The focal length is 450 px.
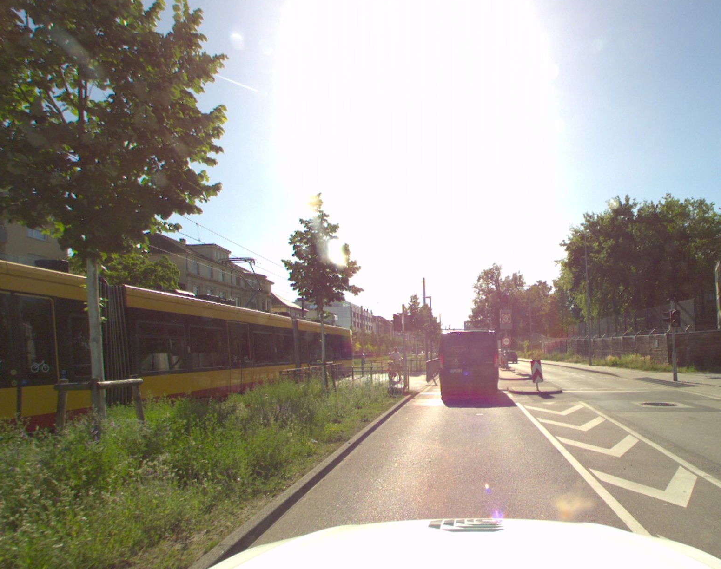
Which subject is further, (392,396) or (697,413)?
(392,396)

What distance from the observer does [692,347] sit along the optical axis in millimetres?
20292

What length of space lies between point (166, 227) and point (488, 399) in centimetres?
949

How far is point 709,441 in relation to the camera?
583 centimetres

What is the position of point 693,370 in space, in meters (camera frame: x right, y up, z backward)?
(16.41, -4.00, -19.06)

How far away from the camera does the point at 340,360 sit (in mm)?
28836

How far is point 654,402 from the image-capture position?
415 inches

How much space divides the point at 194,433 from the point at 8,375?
4581 millimetres

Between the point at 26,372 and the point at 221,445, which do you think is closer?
the point at 221,445

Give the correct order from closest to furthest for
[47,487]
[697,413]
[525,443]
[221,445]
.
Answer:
[47,487]
[221,445]
[525,443]
[697,413]

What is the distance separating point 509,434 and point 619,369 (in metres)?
20.8

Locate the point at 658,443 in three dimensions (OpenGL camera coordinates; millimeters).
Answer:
(4552, -2370, -5911)

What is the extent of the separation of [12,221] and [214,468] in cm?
331

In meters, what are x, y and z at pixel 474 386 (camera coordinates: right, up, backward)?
(3.70, -3.22, -13.87)

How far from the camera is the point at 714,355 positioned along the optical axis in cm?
1946

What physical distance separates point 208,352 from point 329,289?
408cm

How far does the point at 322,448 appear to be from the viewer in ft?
21.9

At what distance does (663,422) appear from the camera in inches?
299

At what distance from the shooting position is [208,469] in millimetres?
5491

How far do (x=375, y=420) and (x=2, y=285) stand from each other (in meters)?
6.54

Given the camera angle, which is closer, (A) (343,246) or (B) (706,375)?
(A) (343,246)

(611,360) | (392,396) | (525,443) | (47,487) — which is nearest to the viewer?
(47,487)

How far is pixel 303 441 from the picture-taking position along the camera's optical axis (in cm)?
671
